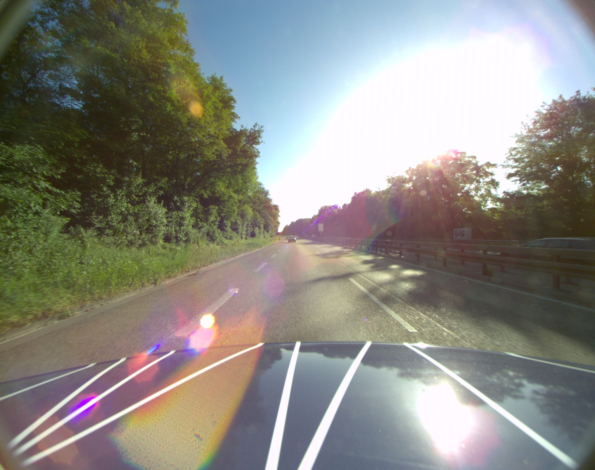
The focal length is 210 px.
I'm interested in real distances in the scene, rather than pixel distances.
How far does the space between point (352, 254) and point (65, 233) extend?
16.5 metres

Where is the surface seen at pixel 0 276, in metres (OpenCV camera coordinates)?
(-7.72, 1.02, 5.41)

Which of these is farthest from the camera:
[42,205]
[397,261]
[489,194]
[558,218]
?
[489,194]

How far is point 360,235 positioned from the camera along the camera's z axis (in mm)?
69266

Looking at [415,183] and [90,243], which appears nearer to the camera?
[90,243]

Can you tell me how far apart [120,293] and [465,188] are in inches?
1581

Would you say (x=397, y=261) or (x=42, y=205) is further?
(x=397, y=261)

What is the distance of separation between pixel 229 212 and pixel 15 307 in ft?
83.0

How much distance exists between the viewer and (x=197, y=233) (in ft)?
64.0

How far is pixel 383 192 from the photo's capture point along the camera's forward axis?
53552 millimetres

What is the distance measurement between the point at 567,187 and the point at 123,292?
98.0 ft

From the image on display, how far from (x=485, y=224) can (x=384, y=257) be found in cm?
2787

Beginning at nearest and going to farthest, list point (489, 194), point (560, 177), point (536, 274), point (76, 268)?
point (536, 274) < point (76, 268) < point (560, 177) < point (489, 194)

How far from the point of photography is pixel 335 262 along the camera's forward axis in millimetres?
12477

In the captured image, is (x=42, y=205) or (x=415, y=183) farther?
(x=415, y=183)

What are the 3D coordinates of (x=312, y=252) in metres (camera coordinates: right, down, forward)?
(1.28, 1.42, 20.04)

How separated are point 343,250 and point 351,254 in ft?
13.9

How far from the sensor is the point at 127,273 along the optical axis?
627 cm

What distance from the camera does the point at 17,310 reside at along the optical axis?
3.87 metres

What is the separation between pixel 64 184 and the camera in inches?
344

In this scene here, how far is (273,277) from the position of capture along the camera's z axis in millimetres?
8459

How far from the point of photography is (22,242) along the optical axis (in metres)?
6.43

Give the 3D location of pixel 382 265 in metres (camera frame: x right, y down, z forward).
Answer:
(4.24, 1.43, 10.57)
